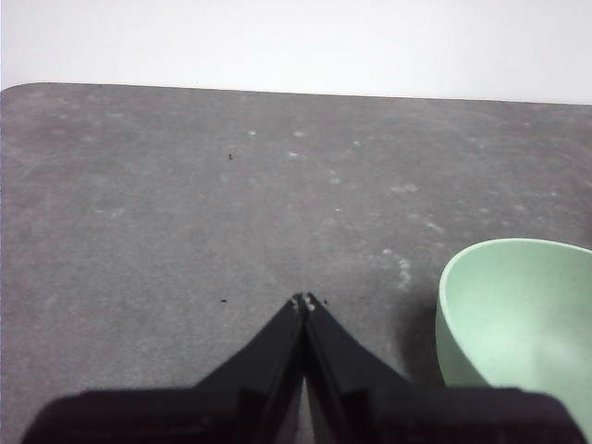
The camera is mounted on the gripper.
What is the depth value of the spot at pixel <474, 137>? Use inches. 25.2
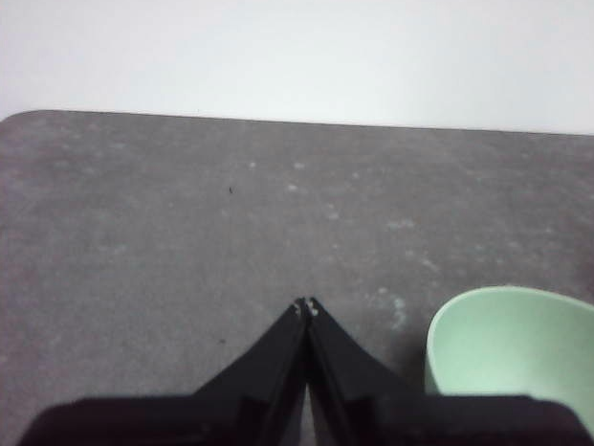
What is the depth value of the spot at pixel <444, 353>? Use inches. 10.2
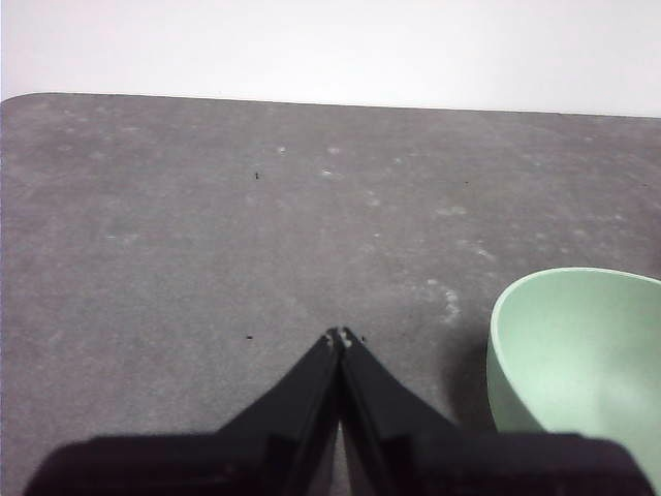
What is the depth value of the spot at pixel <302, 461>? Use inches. 3.0
